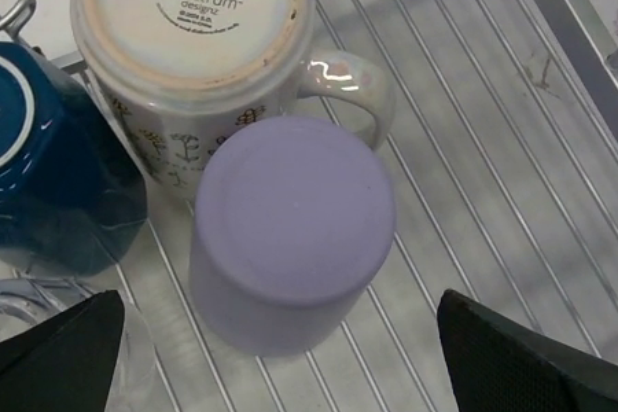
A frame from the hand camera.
Which direction, right or left as seen in the image, should the dark-blue mug at (2, 154) be nudged to get it farther from the lavender cup at (294, 202)? Answer in JSON.
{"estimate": "left"}
Put a dot at the midpoint of the lavender cup at (294, 202) and the dark-blue mug at (2, 154): is the dark-blue mug at (2, 154) to the dot's right or left? Answer in JSON.
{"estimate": "left"}
